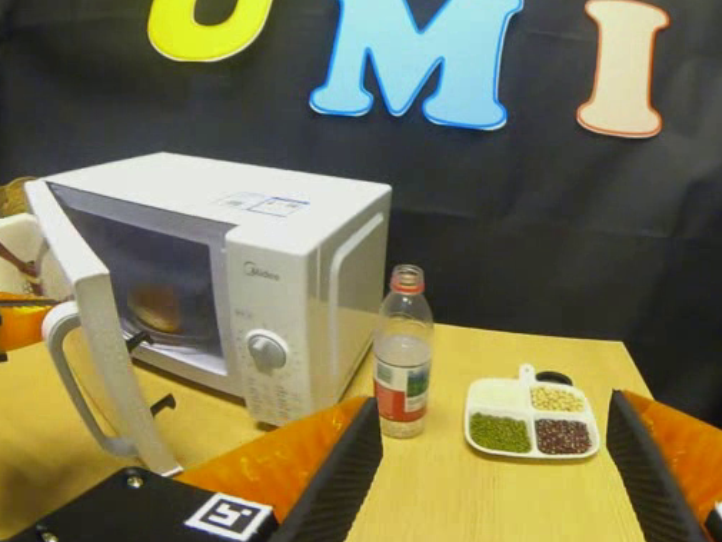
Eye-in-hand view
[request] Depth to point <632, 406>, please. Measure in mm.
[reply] 119 mm
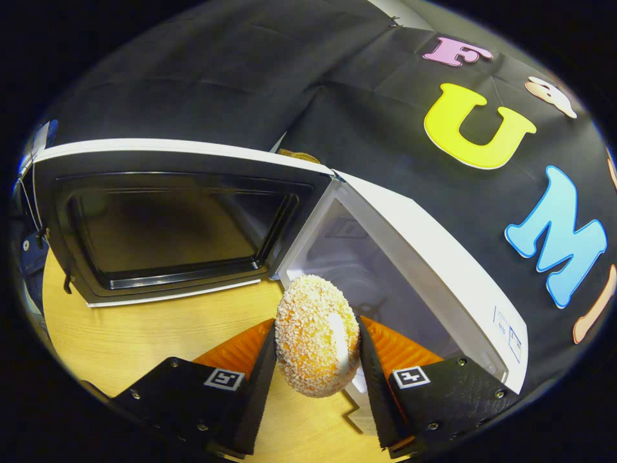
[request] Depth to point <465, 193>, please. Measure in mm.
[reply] 447 mm
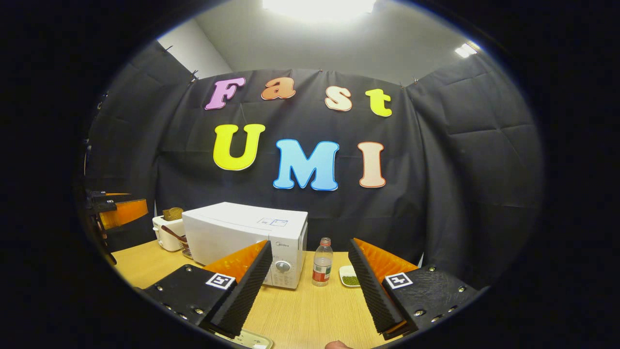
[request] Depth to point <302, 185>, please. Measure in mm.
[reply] 829 mm
